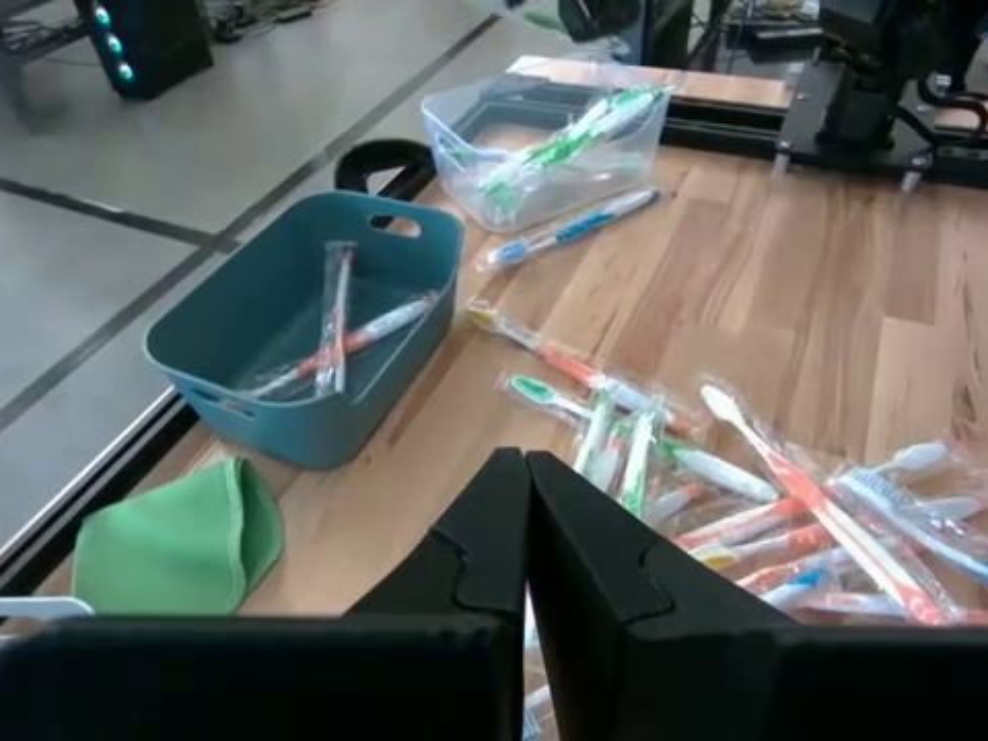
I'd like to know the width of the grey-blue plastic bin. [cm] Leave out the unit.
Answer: 21.8
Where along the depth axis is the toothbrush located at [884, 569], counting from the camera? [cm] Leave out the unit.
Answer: 32.3
